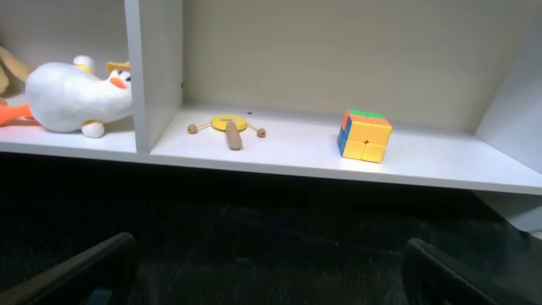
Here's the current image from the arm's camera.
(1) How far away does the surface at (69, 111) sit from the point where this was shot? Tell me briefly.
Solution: From the viewpoint of this photo, the surface at (69, 111) is 0.288 metres away.
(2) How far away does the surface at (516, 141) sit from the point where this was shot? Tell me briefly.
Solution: From the viewpoint of this photo, the surface at (516, 141) is 0.424 metres away.
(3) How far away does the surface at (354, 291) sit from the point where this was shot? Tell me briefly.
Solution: From the viewpoint of this photo, the surface at (354, 291) is 0.276 metres away.
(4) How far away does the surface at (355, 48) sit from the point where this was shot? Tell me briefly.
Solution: From the viewpoint of this photo, the surface at (355, 48) is 0.439 metres away.
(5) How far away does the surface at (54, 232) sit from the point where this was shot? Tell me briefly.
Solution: From the viewpoint of this photo, the surface at (54, 232) is 0.294 metres away.
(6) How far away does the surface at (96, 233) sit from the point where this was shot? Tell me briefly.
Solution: From the viewpoint of this photo, the surface at (96, 233) is 0.300 metres away.
